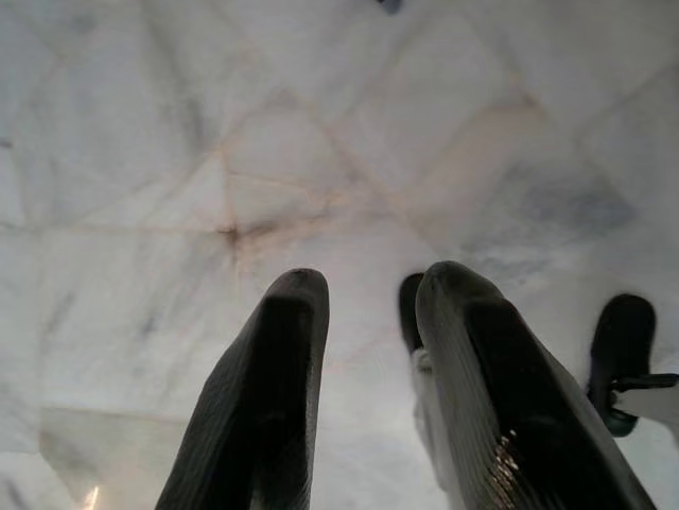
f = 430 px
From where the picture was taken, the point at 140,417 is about 75.3 cm away.
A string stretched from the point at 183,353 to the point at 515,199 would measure 58.8 cm.
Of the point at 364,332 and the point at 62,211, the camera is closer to the point at 364,332.
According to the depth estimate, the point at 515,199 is 64.3 cm from the camera.
